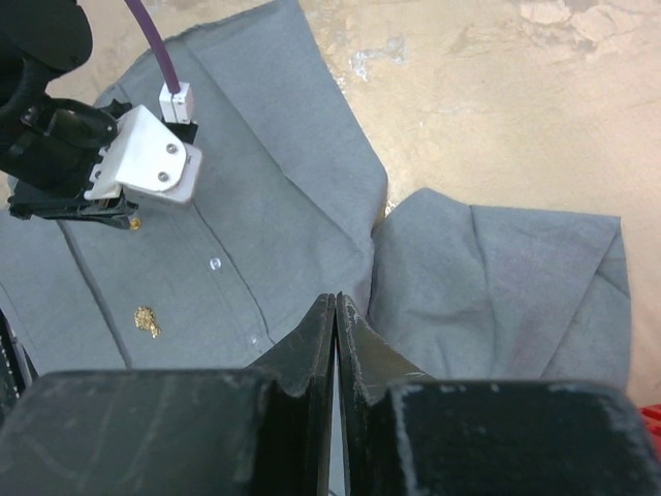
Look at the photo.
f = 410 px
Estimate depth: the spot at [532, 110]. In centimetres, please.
I'd estimate 35.4 cm.
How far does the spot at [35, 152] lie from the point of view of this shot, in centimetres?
Around 24.0 cm.
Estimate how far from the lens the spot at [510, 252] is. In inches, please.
I'd say 12.1 in.
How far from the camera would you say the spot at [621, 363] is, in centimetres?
The depth is 31.2 cm.
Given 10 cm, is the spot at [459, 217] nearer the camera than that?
no
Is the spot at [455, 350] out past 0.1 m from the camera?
yes
